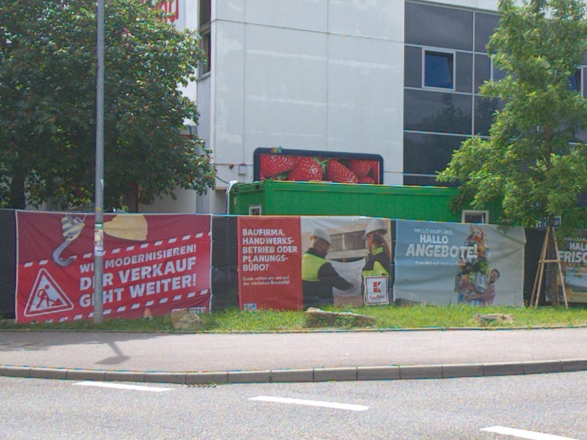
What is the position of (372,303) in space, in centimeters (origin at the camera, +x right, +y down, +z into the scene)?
(165, 165, 2061)

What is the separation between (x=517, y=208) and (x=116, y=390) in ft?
39.9

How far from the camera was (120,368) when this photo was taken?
40.8 ft

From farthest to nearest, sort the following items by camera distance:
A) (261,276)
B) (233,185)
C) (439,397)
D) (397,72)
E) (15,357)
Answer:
(397,72) → (233,185) → (261,276) → (15,357) → (439,397)

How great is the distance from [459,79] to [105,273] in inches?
567

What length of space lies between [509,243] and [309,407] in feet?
44.6

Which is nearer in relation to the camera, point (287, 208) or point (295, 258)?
point (295, 258)

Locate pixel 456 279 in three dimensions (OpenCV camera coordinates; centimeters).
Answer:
(362, 126, 2185)

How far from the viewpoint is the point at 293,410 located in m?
9.62

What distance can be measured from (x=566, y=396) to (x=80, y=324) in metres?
9.80

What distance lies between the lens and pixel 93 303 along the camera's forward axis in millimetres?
18623

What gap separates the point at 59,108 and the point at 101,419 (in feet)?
29.3

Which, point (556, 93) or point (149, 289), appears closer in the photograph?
point (149, 289)

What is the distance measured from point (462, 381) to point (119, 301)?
29.6 feet

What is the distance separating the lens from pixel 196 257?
62.5ft

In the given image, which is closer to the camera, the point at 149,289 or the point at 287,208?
the point at 149,289

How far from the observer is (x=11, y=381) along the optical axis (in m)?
12.3

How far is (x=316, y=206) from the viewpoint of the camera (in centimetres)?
2174

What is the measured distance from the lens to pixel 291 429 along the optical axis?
8700 millimetres

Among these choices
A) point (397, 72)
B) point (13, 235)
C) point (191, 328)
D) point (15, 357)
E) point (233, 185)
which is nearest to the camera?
point (15, 357)

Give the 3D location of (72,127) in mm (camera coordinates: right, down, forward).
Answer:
(-3765, -1515, 17527)

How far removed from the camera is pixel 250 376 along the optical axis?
38.5ft

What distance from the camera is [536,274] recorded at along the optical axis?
22.6 m
